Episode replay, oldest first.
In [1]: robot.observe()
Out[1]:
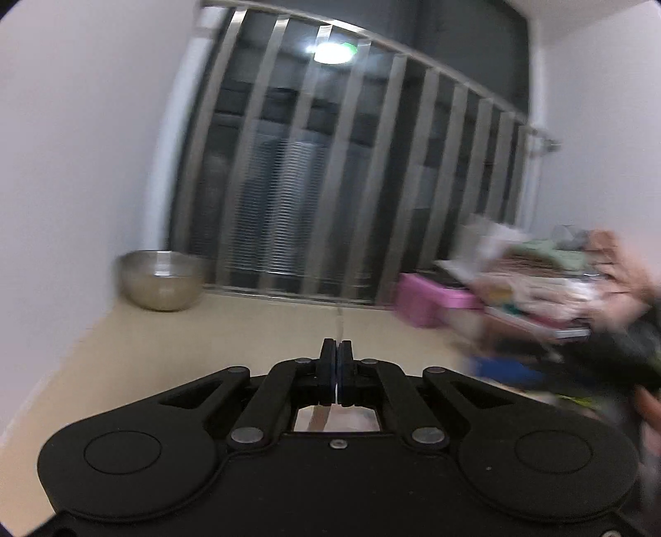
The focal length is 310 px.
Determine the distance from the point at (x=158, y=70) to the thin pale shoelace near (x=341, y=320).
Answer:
Roughly 76.3 centimeters
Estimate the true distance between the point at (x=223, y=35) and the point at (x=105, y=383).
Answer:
Roughly 90.9 centimeters
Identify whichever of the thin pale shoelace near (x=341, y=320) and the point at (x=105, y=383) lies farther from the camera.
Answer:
The thin pale shoelace near (x=341, y=320)
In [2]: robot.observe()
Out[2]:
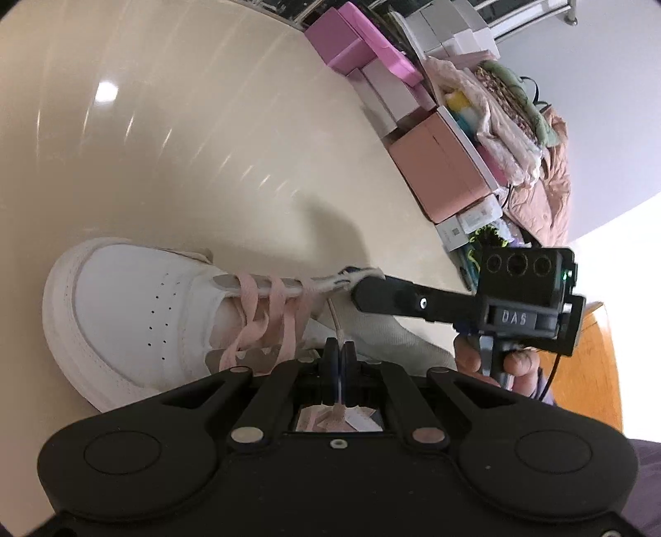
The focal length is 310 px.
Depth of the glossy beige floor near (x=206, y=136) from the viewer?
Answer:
Roughly 22.8 centimeters
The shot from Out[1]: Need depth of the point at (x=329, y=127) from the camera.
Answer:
Roughly 84.0 centimeters
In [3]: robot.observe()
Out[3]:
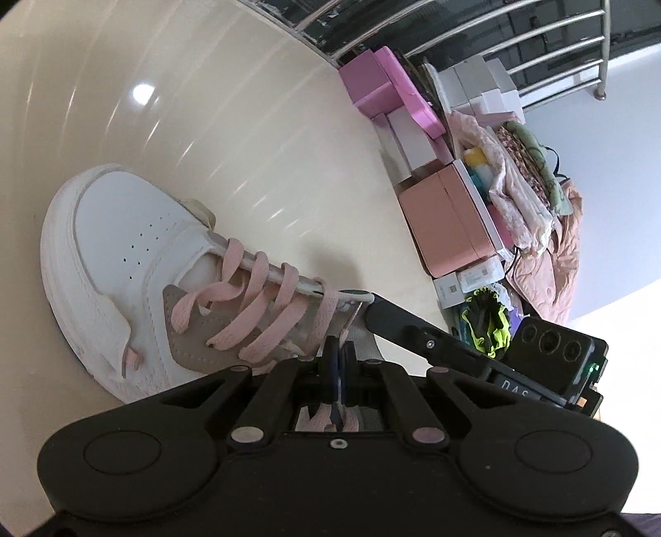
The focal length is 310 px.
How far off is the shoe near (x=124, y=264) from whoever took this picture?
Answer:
Roughly 9.1 centimeters
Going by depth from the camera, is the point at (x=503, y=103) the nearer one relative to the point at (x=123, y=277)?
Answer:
Nope
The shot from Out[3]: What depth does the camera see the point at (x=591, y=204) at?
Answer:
Roughly 75.5 centimeters
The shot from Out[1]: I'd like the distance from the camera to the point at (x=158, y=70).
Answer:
Roughly 50.5 centimeters
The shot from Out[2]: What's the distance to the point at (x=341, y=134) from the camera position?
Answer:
Roughly 41.9 centimeters
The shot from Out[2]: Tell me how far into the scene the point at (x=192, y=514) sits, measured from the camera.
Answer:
Roughly 3.4 centimeters
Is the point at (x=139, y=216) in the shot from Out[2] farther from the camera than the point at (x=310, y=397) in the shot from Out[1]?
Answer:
Yep
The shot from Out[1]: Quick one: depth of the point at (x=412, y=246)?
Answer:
Roughly 98.6 centimeters
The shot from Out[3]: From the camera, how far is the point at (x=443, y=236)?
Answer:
Roughly 50.6 centimeters
